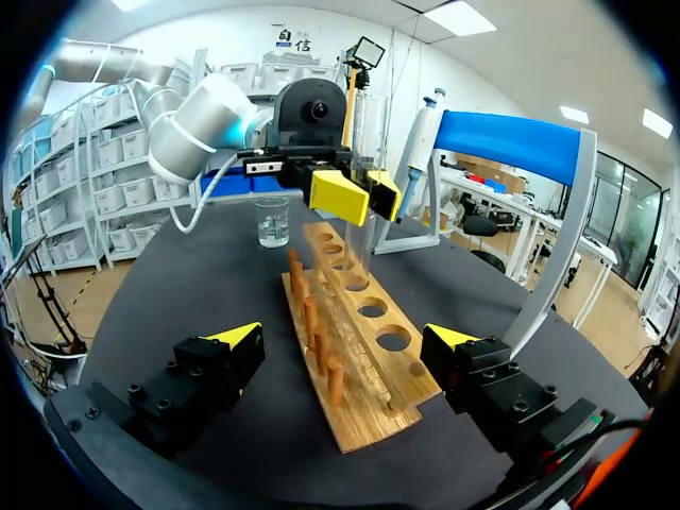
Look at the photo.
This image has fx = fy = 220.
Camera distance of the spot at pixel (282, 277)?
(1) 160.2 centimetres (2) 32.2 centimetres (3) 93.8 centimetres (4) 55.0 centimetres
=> 2
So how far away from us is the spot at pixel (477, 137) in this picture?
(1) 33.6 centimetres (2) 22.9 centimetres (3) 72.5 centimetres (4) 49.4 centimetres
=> 2
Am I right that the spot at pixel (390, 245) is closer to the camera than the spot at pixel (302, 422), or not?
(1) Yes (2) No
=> 2
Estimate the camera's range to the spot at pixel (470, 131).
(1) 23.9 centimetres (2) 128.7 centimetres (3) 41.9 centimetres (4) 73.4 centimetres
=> 1
